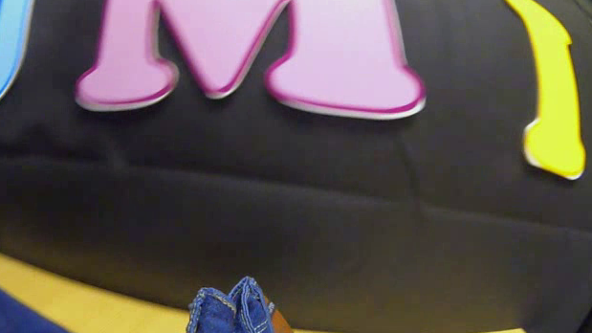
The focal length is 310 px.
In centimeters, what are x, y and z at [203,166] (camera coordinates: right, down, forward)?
(-12.0, 0.0, 38.6)

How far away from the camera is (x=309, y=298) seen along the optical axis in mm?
426

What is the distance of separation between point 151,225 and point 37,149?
0.772 feet

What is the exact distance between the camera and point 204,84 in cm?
36.0

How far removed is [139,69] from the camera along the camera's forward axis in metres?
0.344

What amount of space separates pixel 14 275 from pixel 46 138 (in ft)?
0.967

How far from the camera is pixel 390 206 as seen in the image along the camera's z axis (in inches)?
16.05

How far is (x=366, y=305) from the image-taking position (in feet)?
1.434

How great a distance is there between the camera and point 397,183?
0.402 metres

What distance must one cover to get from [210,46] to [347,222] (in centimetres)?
31.4

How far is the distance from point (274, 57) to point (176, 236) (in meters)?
0.305

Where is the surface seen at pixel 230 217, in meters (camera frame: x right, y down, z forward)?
(-0.087, 0.078, 0.399)

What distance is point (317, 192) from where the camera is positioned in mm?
400

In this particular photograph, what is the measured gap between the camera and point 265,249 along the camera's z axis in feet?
1.344

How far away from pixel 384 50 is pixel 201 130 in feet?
0.899

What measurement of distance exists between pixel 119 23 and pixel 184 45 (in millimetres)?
106

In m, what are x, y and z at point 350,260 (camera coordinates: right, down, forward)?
(0.085, 0.149, 0.421)

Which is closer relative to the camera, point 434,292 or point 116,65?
point 116,65

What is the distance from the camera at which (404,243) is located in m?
0.420
